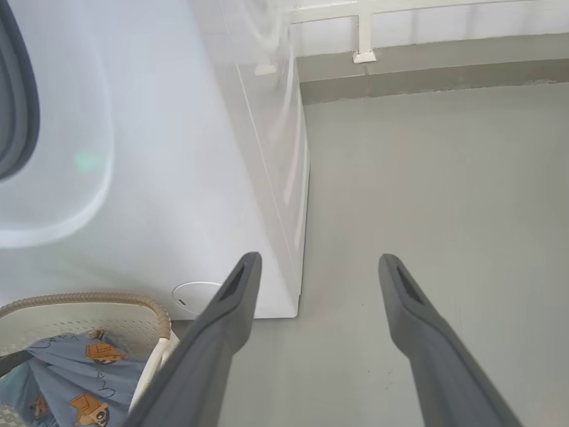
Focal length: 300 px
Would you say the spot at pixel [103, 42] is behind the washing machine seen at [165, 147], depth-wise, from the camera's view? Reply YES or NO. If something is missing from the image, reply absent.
NO
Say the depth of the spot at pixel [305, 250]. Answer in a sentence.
The camera is 519 millimetres from the spot at pixel [305, 250].
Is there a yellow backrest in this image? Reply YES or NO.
NO
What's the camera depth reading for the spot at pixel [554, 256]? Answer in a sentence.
I'd estimate 410 millimetres.
